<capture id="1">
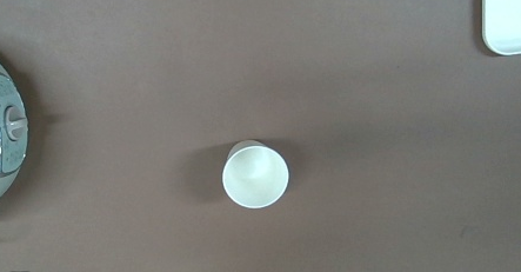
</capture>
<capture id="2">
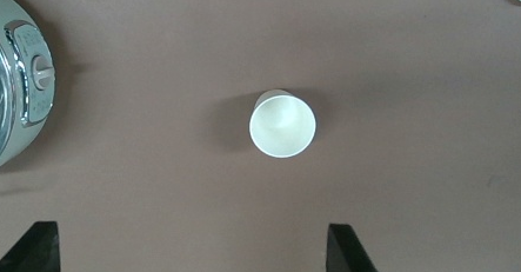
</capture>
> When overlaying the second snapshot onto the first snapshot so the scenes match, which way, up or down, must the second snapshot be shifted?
Down
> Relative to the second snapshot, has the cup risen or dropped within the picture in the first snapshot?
Dropped
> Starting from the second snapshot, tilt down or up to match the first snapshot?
Up
